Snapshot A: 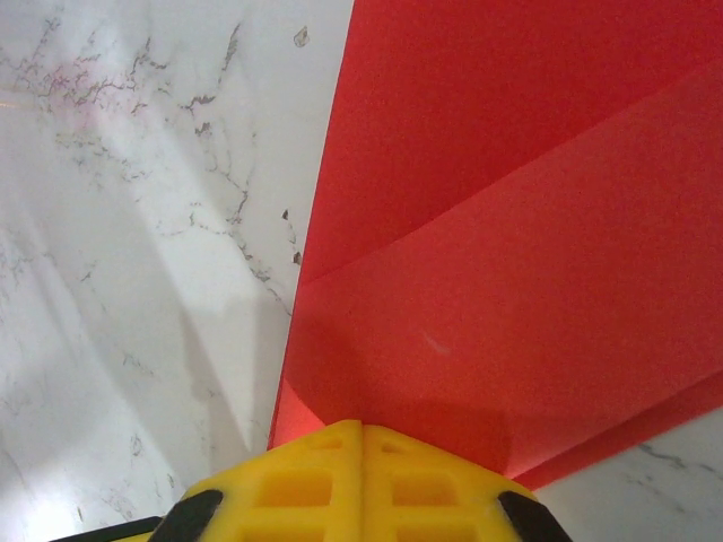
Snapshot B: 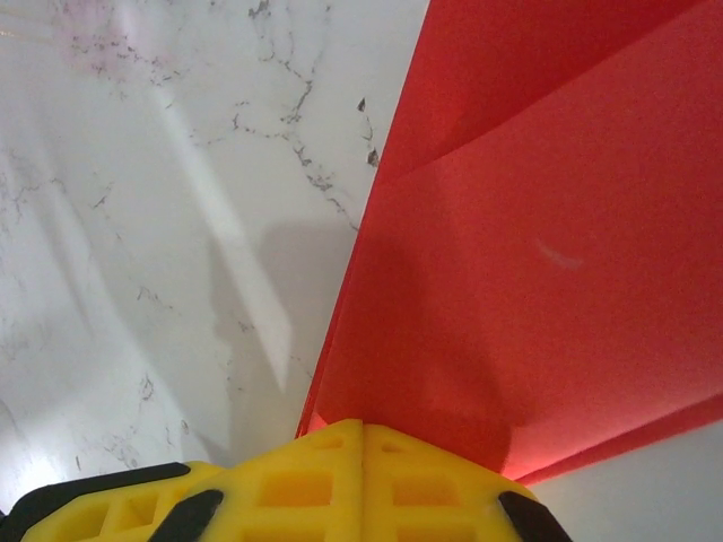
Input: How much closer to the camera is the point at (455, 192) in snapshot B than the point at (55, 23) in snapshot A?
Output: 8.7 centimeters
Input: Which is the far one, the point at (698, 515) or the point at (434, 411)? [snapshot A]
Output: the point at (434, 411)
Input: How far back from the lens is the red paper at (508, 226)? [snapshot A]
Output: 6.5 centimeters
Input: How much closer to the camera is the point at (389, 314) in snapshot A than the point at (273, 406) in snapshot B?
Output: 3.3 centimeters
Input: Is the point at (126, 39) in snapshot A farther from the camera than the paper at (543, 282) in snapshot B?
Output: yep
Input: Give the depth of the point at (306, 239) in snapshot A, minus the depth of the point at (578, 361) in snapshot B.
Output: 3.2 centimeters
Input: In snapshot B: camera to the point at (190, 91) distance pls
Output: 11.5 centimeters
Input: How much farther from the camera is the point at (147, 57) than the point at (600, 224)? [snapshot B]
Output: 6.8 centimeters
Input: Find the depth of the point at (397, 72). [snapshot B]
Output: 7.6 centimeters
